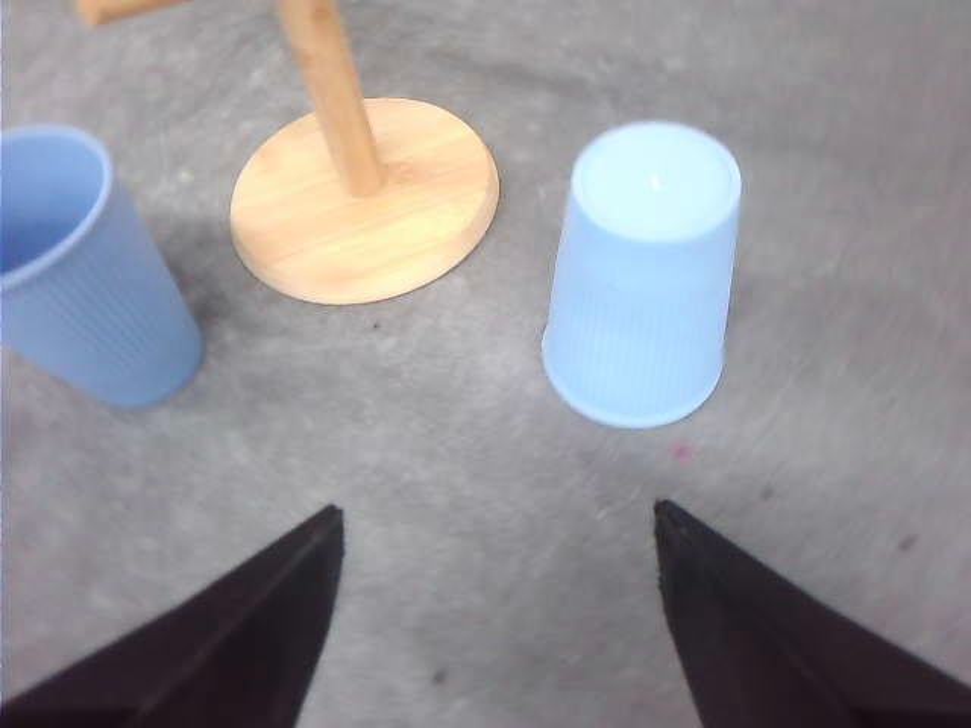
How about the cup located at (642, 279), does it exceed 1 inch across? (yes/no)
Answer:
Yes
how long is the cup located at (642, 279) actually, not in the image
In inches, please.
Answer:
About 4.9 inches, I think.
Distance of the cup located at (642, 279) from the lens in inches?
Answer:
Approximately 9.3 inches.
